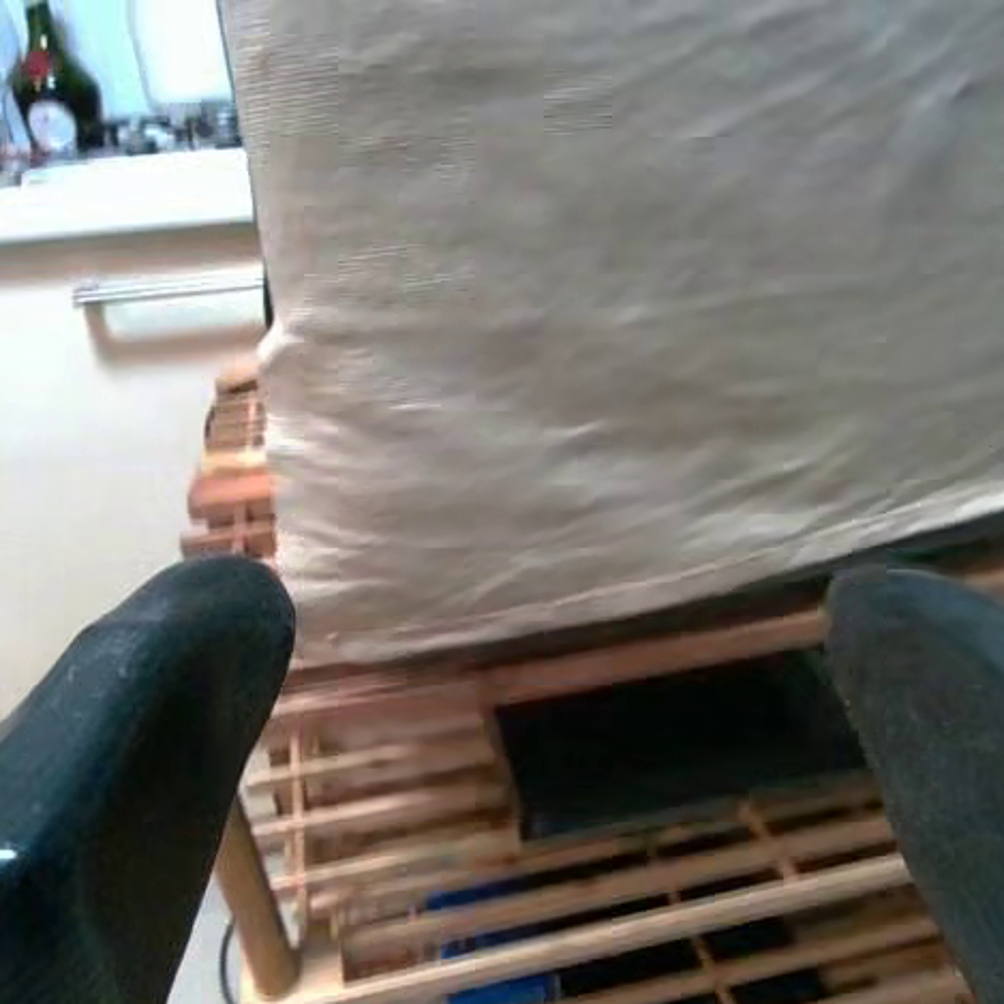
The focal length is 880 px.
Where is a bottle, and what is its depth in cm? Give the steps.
Pixel: (54, 90)
Endpoints: (12, 92), (78, 66)
Size in pixels = √((78 - 12)² + (92 - 66)²) = 71 px
Real size ≈ 7.7 cm
Distance = focal length × real size / size in pixels = 880 × 7.7 / 71 = 95.4 cm
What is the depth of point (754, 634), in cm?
36.9
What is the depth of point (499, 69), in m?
0.27
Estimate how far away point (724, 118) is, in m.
0.29
